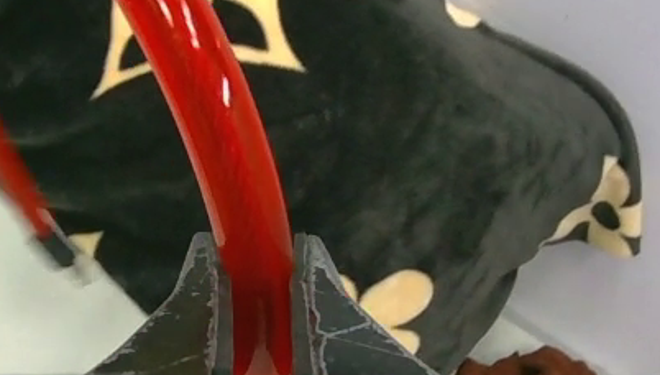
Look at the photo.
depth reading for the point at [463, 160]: 47.3 centimeters.
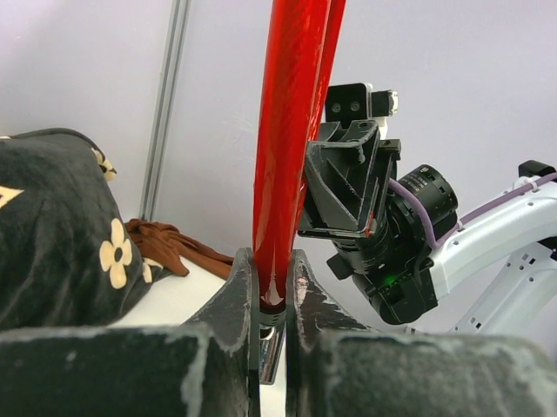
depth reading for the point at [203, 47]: 87.8 centimeters.
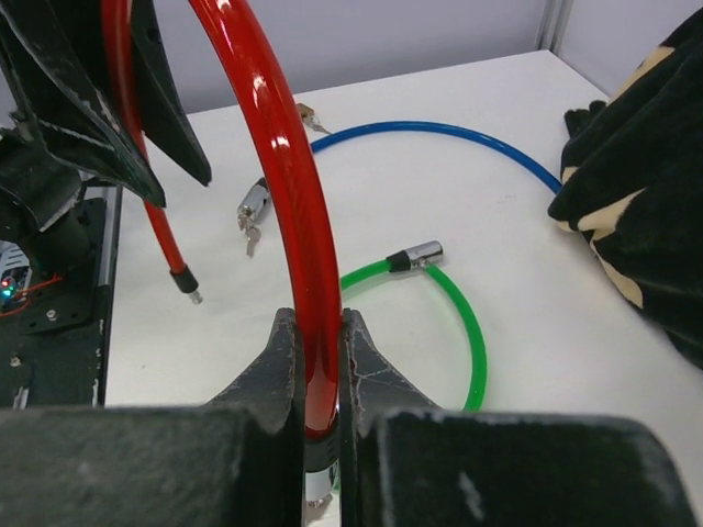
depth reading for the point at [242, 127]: 68.9 centimeters.
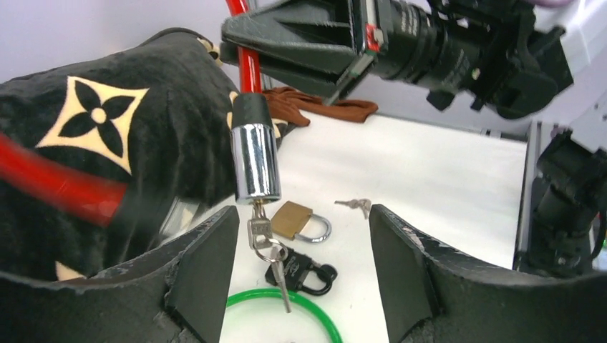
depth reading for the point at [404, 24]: 22.0 centimeters.
